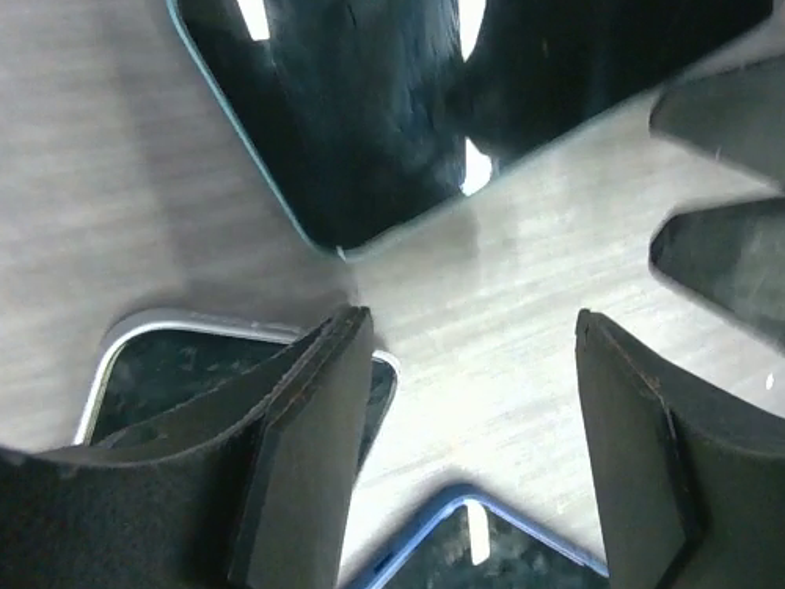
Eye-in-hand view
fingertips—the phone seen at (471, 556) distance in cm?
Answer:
About 11.2 centimeters.
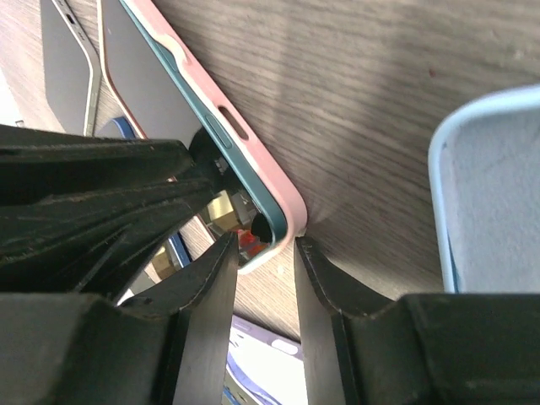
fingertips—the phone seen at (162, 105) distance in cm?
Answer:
About 8.6 centimeters.
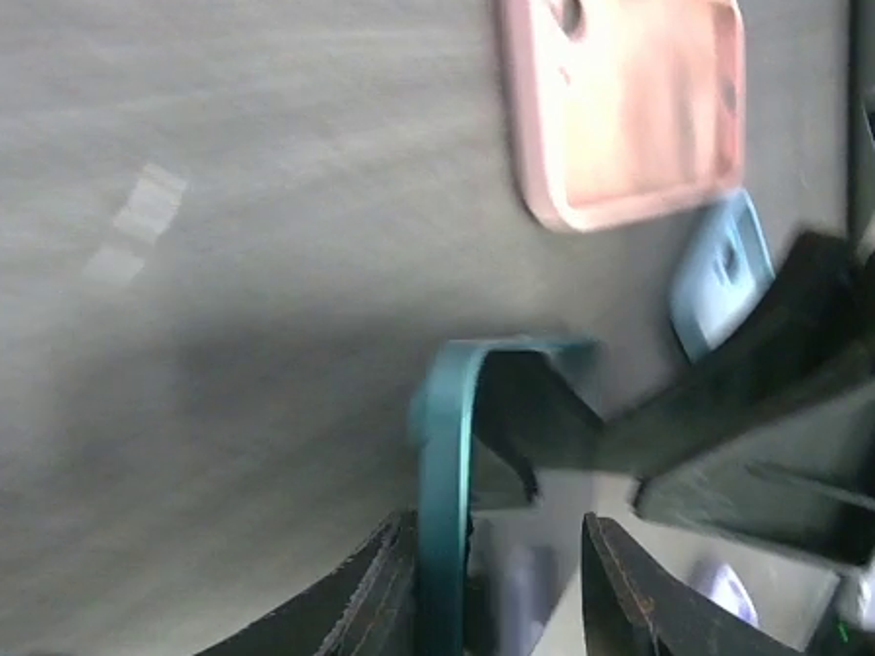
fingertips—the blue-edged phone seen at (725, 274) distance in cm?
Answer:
About 24.4 centimeters.
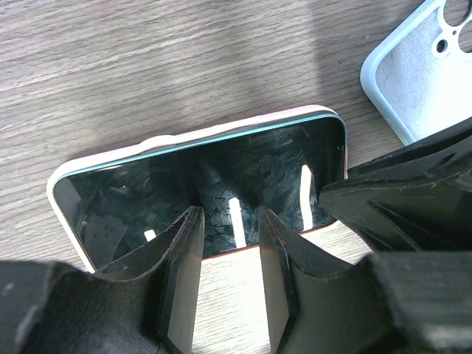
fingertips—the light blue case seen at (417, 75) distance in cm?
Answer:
About 12.4 centimeters.
